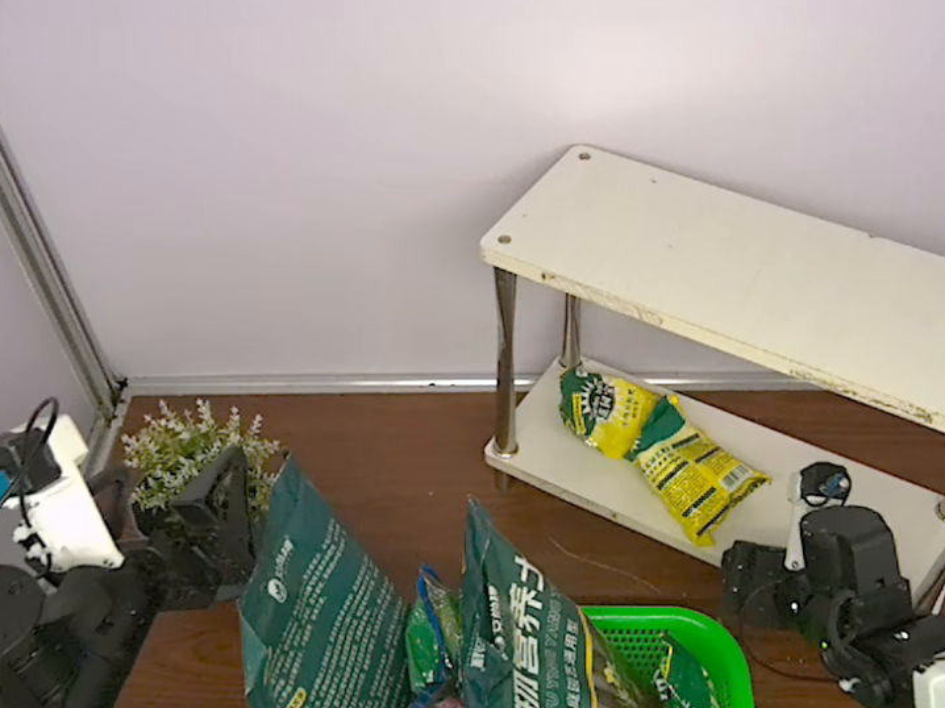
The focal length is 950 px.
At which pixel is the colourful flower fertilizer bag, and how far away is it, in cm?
(436, 646), 78.2 cm
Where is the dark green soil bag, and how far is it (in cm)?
(332, 682), 72.6 cm
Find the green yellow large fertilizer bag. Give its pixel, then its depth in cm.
(548, 691), 72.6 cm
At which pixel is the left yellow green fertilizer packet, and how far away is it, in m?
(624, 419), 1.068 m
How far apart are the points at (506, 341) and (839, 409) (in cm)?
33.4
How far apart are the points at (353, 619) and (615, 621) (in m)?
0.259
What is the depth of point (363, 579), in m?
0.797
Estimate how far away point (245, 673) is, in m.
0.616
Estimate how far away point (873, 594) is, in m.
0.685
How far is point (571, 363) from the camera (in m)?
1.167
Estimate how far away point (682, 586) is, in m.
1.034
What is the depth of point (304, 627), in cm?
73.0
